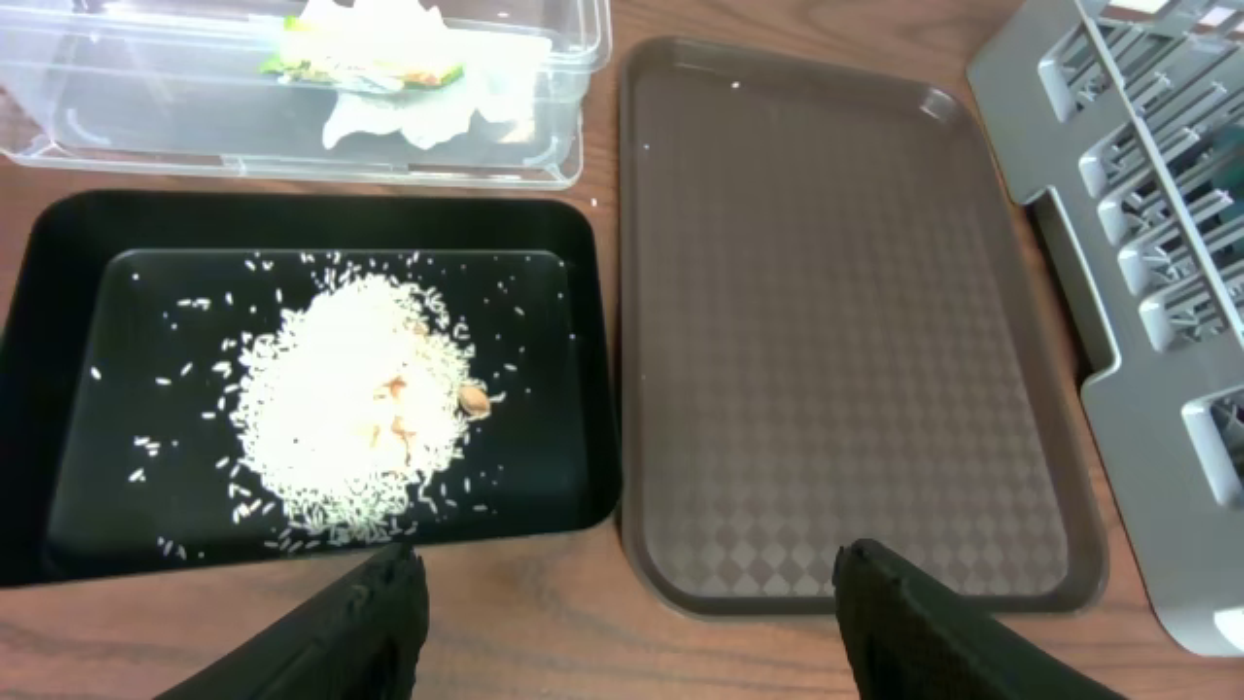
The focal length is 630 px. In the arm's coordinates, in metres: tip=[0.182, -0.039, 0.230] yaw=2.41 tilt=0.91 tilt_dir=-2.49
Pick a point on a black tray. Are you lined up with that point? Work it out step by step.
Black tray: pixel (131, 251)
Going straight down, the gripper lands at: (512, 621)
Error right in the image ≈ -0.220 m
Error up in the image ≈ 0.180 m
Image right, in the arm's axes = (cos(yaw), sin(yaw)) = (cos(2.41), sin(2.41)) = (-0.744, 0.668)
Image up, in the arm's axes = (-sin(yaw), cos(yaw)) = (-0.668, -0.744)
Move = error right × image right + error up × image up = -0.220 × (-0.744, 0.668) + 0.180 × (-0.668, -0.744) = (0.043, -0.281) m
New position = tip + move = (0.182, -0.039) + (0.043, -0.281) = (0.225, -0.320) m
Distance to move = √(0.043² + (-0.281)²) = 0.284 m
Lined up (within 0.02 m)? 0.284 ≥ 0.02, so no
